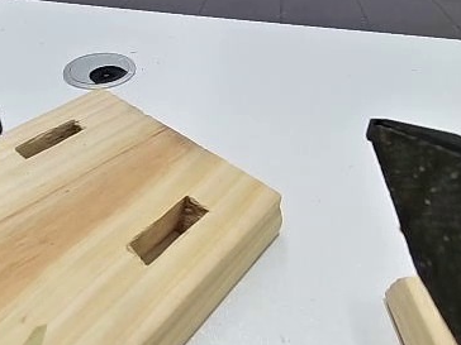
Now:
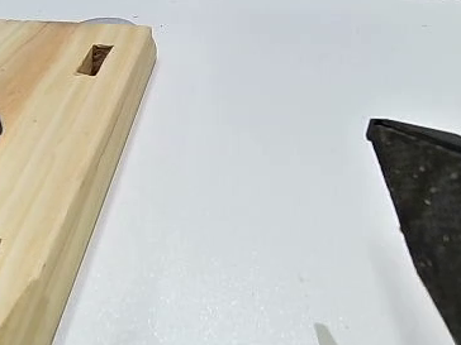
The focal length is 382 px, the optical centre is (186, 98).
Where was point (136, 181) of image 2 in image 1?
hidden
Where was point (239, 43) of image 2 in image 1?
[235, 84]
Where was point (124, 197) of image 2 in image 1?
hidden
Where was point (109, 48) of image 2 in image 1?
moved
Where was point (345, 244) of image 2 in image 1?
[327, 302]
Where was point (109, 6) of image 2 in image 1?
[110, 41]
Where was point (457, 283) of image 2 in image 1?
on the gripper
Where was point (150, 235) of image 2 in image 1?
hidden
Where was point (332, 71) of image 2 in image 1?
[323, 116]
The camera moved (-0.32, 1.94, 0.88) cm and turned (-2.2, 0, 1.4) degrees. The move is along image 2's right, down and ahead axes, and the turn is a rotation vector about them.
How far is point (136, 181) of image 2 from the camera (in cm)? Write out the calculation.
Match in image 1: hidden, so can't triangulate
Depth by eye ~ 18.9 cm
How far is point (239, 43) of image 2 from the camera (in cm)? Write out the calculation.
Match in image 1: (235, 84)
Lens distortion: small
With the camera's turn undone = (235, 84) rotated by (2.2, 0, -1.4) degrees = (235, 68)
Shift in y = 68 - 43 = 25 px
Pixels from centre = 68 - 98 = -30 px
Depth = (focal length * move down - pixels from centre * move ahead) / shift = (382 * 1.94 - (-30) * 0.88) / 25 = (741.08 - (-26.4)) / 25 = 767.48 / 25 = 30.7 cm
